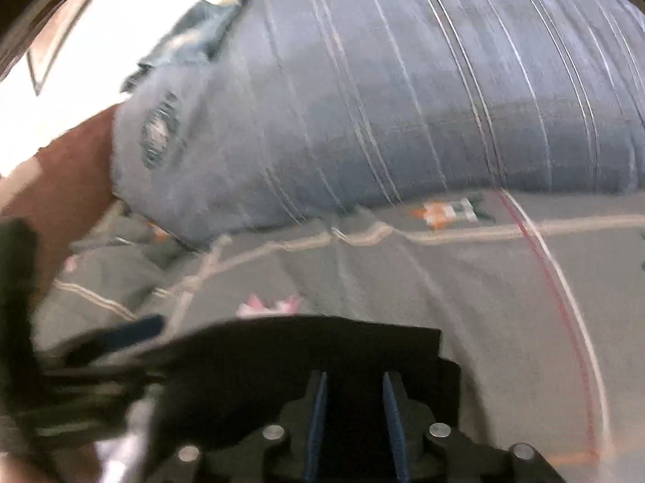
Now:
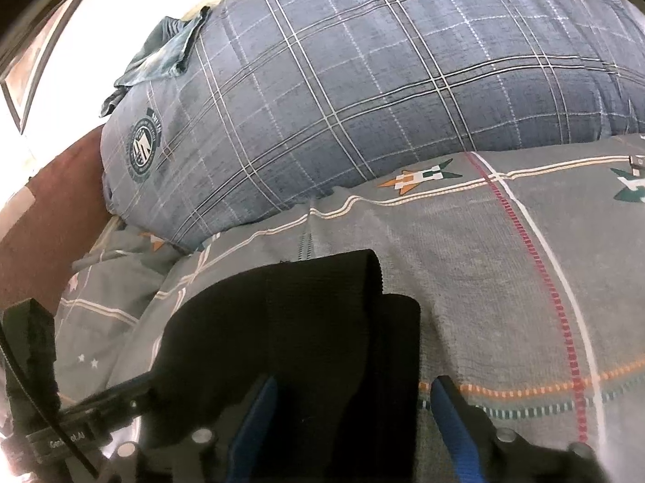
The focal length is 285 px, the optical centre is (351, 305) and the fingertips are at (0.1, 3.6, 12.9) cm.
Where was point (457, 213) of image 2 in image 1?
[493, 263]
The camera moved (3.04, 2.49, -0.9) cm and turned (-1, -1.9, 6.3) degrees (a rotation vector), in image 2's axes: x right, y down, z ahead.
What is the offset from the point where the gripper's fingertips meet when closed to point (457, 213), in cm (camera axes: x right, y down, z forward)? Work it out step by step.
Same point in image 1: (493, 263)
Lens distortion: too large to triangulate
Depth ≈ 20.9 cm
Right of the camera ≈ 8.5 cm
Down from the camera ≈ -7.4 cm
Offset = (right, down, depth) − fingertips = (8.5, -7.4, 20.9) − (0.1, 3.6, 12.9) = (8.4, -11.0, 8.0) cm
Between the fingers? no
